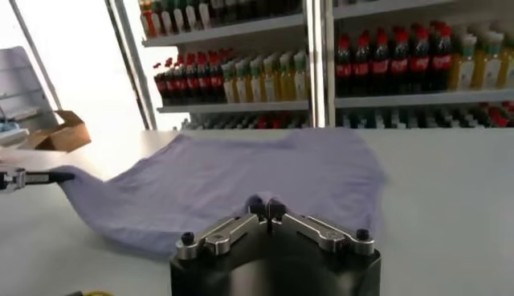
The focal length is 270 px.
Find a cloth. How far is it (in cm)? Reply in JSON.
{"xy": [189, 185], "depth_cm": 54.0}
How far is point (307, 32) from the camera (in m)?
1.005
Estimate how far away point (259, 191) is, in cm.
48.6
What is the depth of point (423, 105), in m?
1.262
